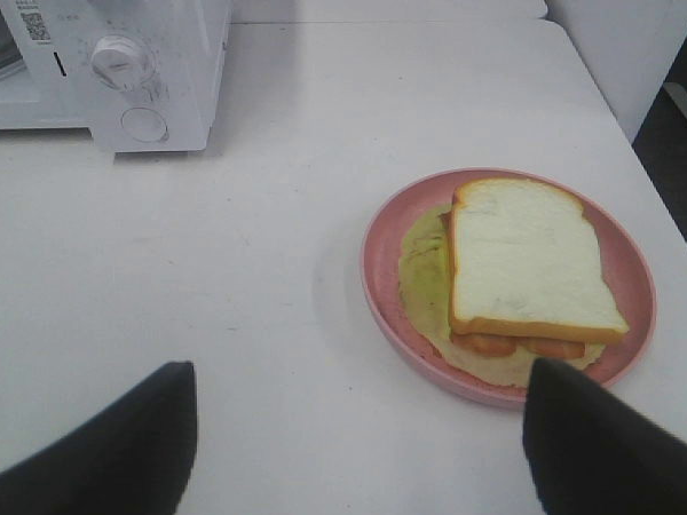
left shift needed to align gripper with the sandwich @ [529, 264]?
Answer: Nope
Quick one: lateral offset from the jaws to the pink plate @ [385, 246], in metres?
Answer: 0.025 metres to the right
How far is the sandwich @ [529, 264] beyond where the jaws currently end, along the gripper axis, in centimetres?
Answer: About 25.6 centimetres
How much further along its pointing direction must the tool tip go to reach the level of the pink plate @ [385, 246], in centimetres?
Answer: About 31.4 centimetres
